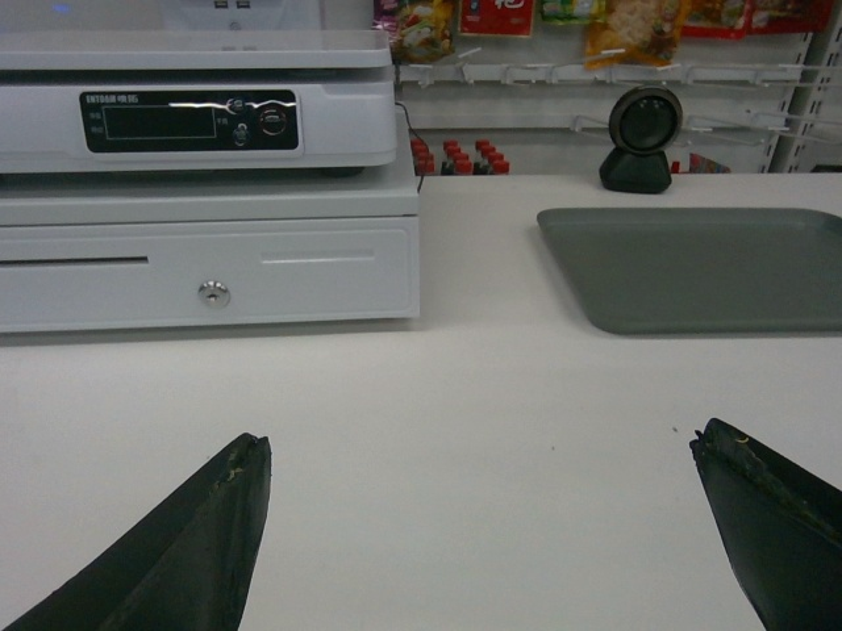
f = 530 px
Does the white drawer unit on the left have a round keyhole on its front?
Yes, it does.
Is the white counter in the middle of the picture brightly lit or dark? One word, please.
Bright
gripper pushed 10 cm where it points... still short of the white cash drawer located at (212, 270)?
yes
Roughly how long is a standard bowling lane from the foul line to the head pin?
About 18 metres (60 feet)
How far forward until the jaws are level with the white scale located at (199, 111)? Round it. Reply in plain English.
The forward distance from the fingertips along the approach axis to the white scale located at (199, 111) is 28 cm.
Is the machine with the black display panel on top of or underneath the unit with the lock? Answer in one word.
Top
